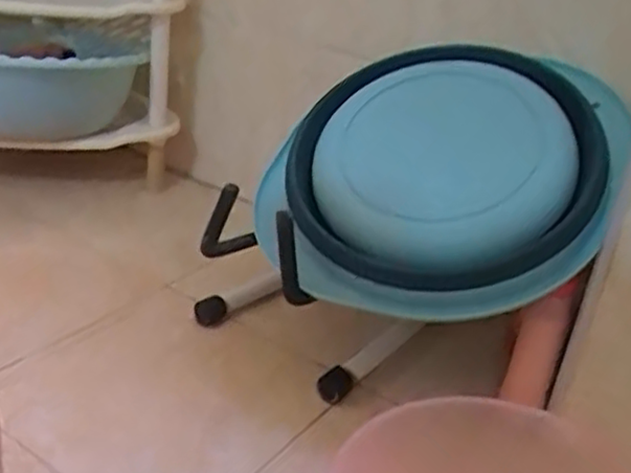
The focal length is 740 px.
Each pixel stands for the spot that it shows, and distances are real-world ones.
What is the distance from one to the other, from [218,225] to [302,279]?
0.360ft

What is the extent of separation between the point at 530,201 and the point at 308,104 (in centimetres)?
43.1

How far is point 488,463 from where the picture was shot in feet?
2.22

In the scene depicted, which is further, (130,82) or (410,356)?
(130,82)

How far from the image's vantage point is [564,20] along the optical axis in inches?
30.83

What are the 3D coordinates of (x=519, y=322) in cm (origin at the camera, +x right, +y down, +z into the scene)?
(23.0, 9.8, 82.8)

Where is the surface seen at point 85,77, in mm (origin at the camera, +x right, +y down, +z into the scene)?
(-361, -249, 1176)

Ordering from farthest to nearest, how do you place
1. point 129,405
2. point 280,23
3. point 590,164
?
point 280,23 → point 129,405 → point 590,164

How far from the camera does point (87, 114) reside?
1192 millimetres

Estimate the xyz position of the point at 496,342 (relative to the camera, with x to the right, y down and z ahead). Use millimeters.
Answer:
(216, 127, 875)

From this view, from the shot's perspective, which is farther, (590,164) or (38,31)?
(38,31)

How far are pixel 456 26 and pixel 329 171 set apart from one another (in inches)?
11.86

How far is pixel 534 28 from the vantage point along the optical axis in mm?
830

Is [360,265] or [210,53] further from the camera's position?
[210,53]

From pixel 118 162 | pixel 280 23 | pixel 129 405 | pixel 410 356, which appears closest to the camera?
pixel 129 405

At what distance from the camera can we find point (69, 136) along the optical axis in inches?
47.39

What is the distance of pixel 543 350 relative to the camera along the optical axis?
79.8cm

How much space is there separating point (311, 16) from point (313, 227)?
0.43 m

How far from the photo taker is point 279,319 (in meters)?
0.91

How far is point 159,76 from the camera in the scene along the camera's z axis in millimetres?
1131

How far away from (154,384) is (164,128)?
19.17 inches

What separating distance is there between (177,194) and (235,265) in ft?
0.90

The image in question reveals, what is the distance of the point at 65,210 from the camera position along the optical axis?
3.756 feet
